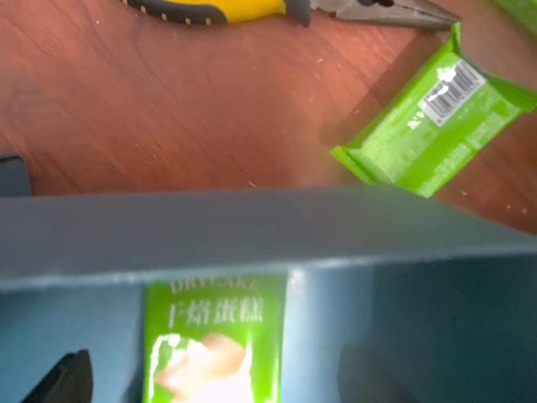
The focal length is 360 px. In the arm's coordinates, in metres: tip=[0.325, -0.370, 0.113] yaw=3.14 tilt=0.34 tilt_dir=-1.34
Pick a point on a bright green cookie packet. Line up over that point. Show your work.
Bright green cookie packet: pixel (212, 330)
Going straight down, the gripper lands at: (234, 229)
Offset right in the image ≈ -0.006 m
Offset up in the image ≈ -0.019 m
Image right, in the arm's axes = (cos(yaw), sin(yaw)) = (cos(3.14), sin(3.14)) = (-1.000, 0.002)
Image up, in the arm's axes = (-sin(yaw), cos(yaw)) = (-0.002, -1.000)
Move = offset right × image right + offset up × image up = -0.006 × (-1.000, 0.002) + (-0.019) × (-0.002, -1.000) = (0.006, 0.019) m
Target = tip + move = (0.325, -0.370) + (0.006, 0.019) = (0.331, -0.351) m
Length of the move = √(0.006² + 0.019²) = 0.01992 m
Lined up already (within 0.02 m)? 0.01992 < 0.02, so yes
